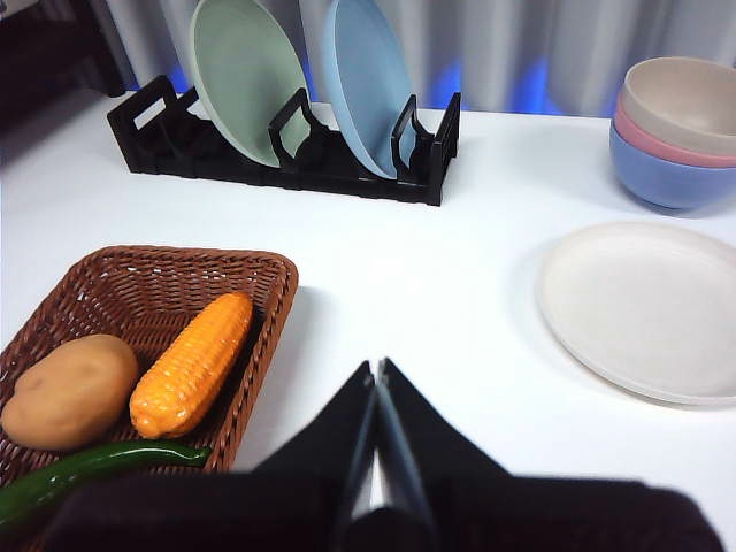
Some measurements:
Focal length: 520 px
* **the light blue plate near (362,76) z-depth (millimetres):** 585
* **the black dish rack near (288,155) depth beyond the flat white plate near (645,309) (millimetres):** 166
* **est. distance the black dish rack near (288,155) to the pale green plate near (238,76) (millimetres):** 107
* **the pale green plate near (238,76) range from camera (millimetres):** 606
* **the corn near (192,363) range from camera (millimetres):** 357
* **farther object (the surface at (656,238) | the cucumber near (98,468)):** surface at (656,238)
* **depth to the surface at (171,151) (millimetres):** 671
